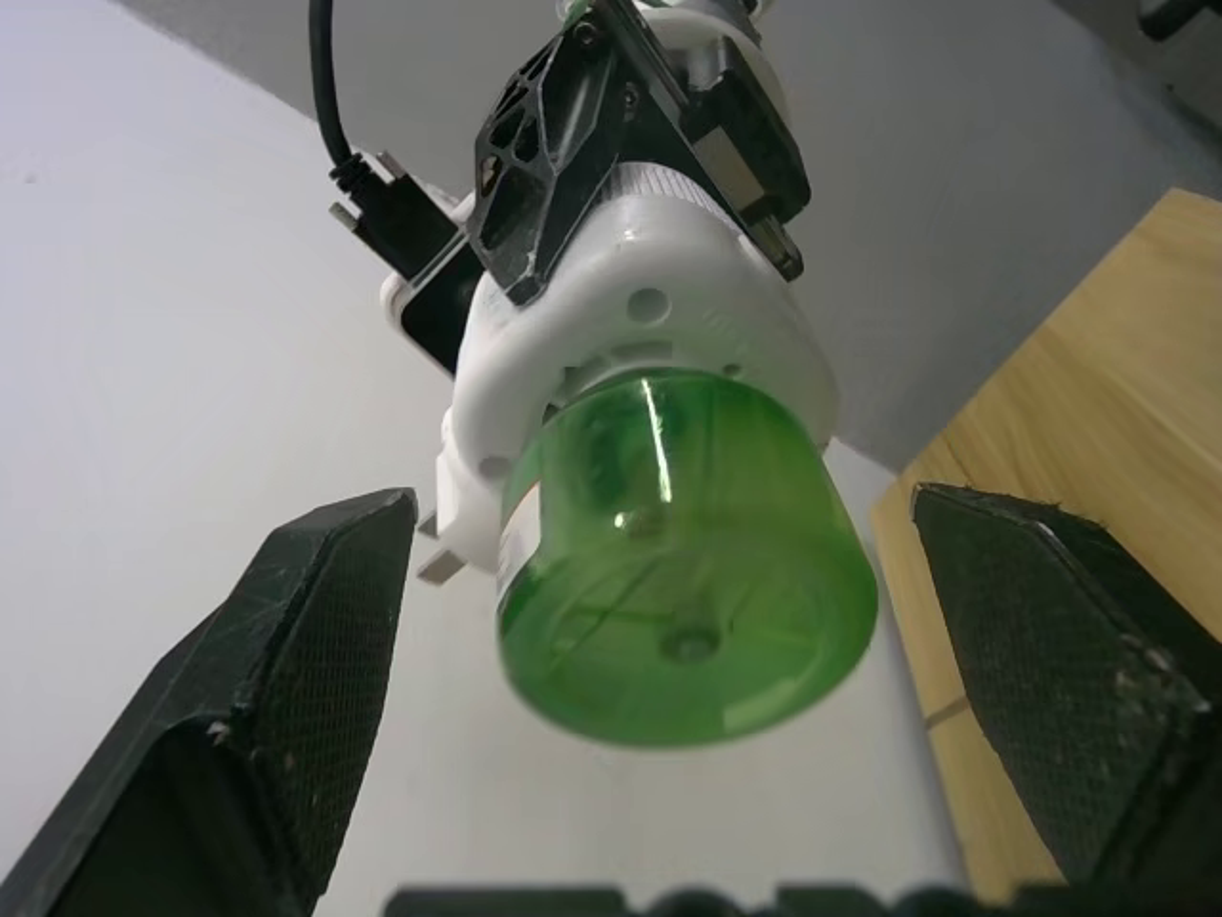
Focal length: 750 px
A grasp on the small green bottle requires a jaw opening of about 4.5 cm.
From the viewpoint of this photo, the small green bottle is 8.7 cm away.
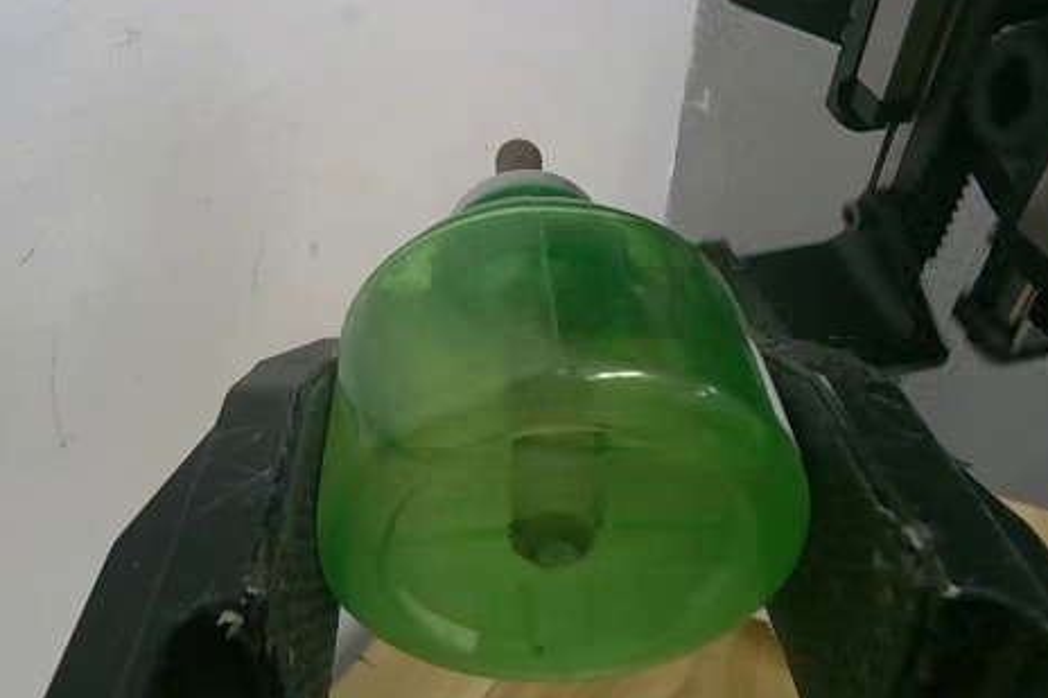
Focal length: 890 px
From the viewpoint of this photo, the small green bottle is 7.2 cm away.
